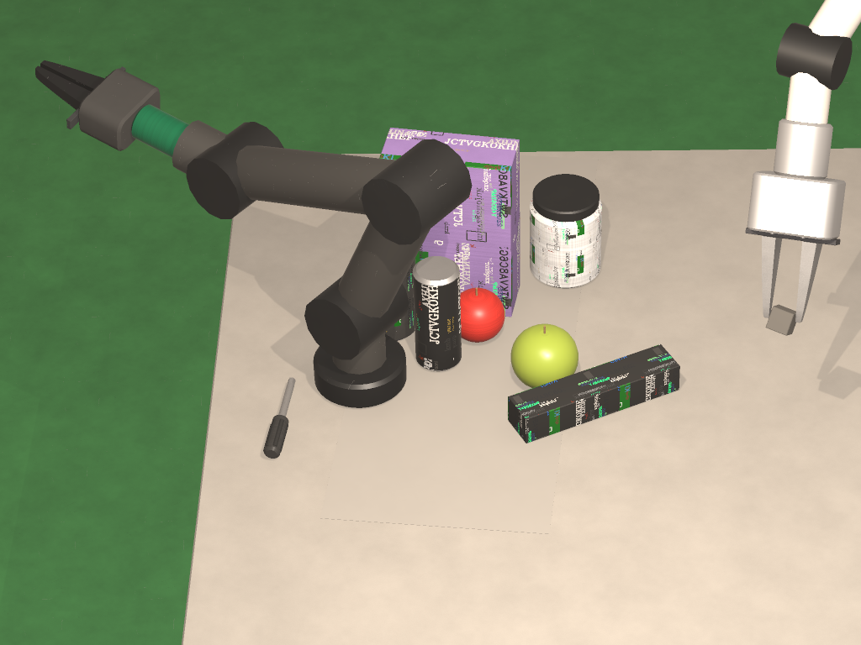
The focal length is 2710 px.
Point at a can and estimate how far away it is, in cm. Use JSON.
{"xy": [437, 313], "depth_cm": 305.8}
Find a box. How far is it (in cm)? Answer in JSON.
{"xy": [593, 393], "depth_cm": 302.5}
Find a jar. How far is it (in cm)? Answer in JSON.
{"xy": [565, 231], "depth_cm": 316.7}
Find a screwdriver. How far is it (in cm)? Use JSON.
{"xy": [279, 425], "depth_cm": 302.4}
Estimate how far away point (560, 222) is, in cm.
316.6
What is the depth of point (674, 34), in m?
5.024
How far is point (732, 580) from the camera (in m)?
2.847
